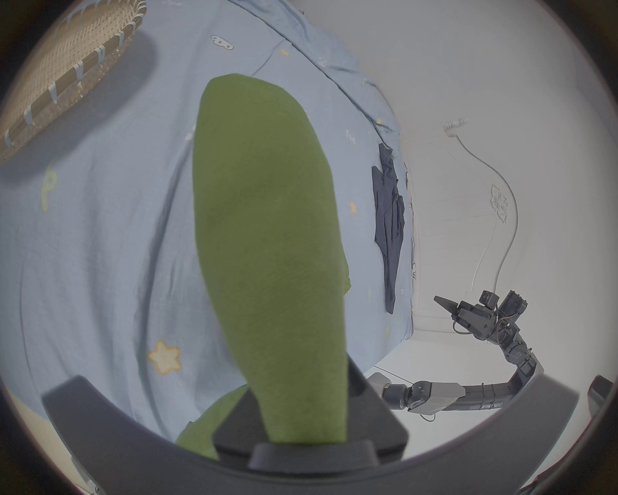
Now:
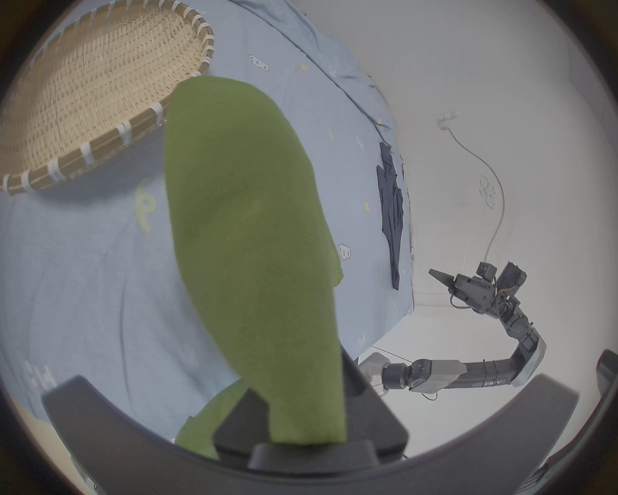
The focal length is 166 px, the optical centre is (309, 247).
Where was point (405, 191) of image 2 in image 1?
[407, 201]
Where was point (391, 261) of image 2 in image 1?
[385, 279]
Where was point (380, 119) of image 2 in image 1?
[380, 118]
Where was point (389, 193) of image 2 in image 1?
[387, 198]
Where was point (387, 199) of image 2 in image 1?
[383, 205]
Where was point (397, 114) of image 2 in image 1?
[403, 122]
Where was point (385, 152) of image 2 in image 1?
[385, 154]
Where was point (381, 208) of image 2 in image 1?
[375, 214]
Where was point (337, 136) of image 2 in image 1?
[316, 122]
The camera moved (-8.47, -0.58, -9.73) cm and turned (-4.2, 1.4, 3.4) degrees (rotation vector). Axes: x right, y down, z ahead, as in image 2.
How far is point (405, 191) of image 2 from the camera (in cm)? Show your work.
Match in image 1: (407, 201)
Lens distortion: too large to triangulate
Depth by eye ≈ 99.6 cm
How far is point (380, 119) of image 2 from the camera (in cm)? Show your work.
Match in image 1: (380, 118)
Lens distortion: too large to triangulate
Depth by eye ≈ 67.9 cm
